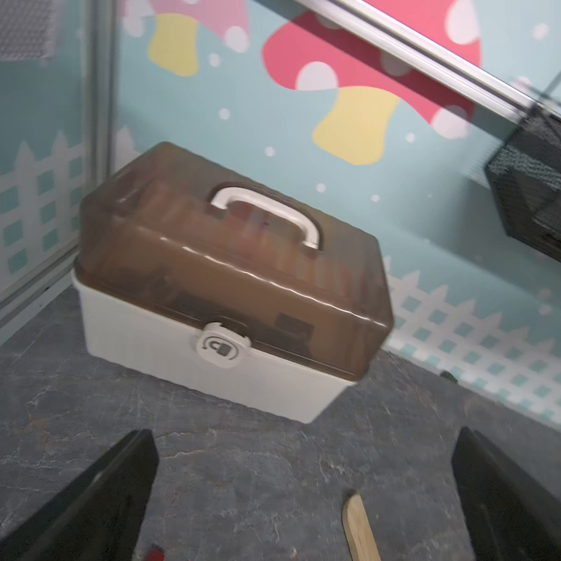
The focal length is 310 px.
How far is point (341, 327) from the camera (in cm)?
30.8
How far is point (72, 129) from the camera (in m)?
0.451
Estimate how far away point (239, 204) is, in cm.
36.0
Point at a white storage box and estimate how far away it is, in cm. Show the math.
Location: (234, 293)
Opposite edges: (81, 226), (372, 357)
Span in pixels = √((372 - 81)² + (357 - 226)²) = 319 px
Real span ≈ 29.8 cm
Distance = focal length × real span / span in pixels = 310 × 29.8 / 319 = 29.0 cm
